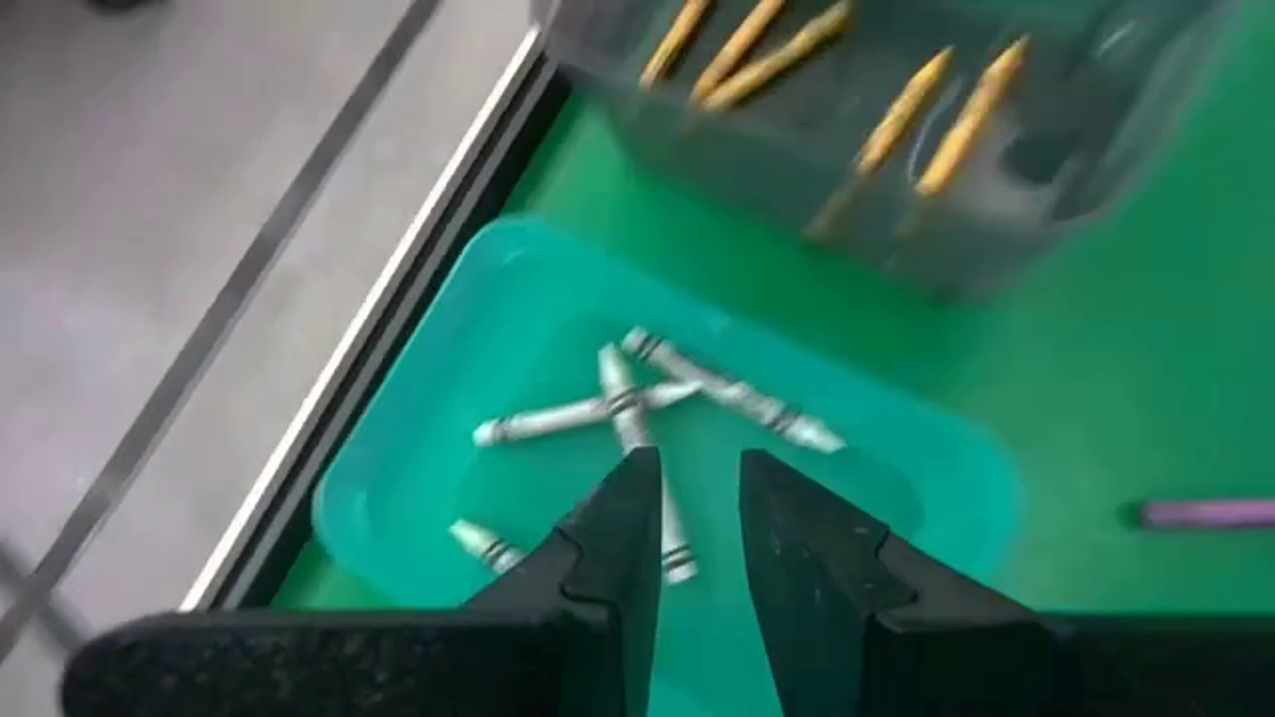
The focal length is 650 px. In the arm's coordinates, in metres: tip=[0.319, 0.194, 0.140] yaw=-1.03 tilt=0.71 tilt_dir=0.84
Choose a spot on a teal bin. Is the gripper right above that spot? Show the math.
Teal bin: at (419, 429)
Going straight down, the gripper lands at: (768, 532)
Gap right in the image ≈ -0.128 m
Gap up in the image ≈ 0.039 m
Image right, in the arm's axes = (cos(yaw), sin(yaw)) = (cos(-1.03), sin(-1.03)) = (0.515, -0.857)
Image up, in the arm's axes = (-sin(yaw), cos(yaw)) = (0.857, 0.515)
Move = gap right * image right + gap up * image up = -0.128 * (0.515, -0.857) + 0.039 * (0.857, 0.515) = (-0.032, 0.130) m
Target = tip + move = (0.319, 0.194) + (-0.032, 0.130) = (0.287, 0.324) m
Length of the move = sqrt((-0.032)^2 + 0.130^2) = 0.134 m
Lined up (within 0.02 m)? 0.134 >= 0.02, so no
